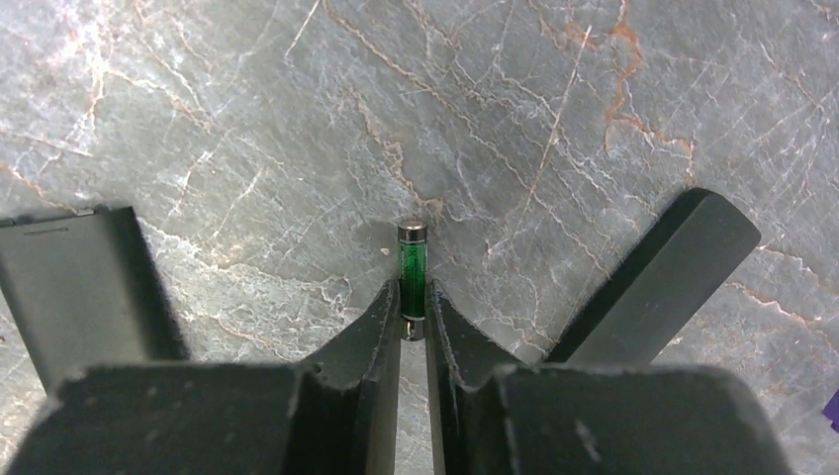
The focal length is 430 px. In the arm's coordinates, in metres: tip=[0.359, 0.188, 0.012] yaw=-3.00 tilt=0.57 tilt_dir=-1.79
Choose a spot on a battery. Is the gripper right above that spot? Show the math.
Battery: at (412, 228)
Spot straight below the gripper: (412, 287)
Error right in the picture ~ -0.001 m
Error up in the picture ~ 0.022 m
Picture right, in the arm's axes = (cos(yaw), sin(yaw)) = (cos(-3.00), sin(-3.00)) = (-0.990, -0.141)
Picture up, in the arm's axes = (-sin(yaw), cos(yaw)) = (0.141, -0.990)
Move = error right * picture right + error up * picture up = -0.001 * (-0.990, -0.141) + 0.022 * (0.141, -0.990) = (0.004, -0.022) m
New position = tip + move = (0.359, 0.188) + (0.004, -0.022) = (0.363, 0.166) m
Length of the move = sqrt(0.004**2 + (-0.022)**2) = 0.022 m
Lined up (within 0.02 m)? 0.022 >= 0.02, so no
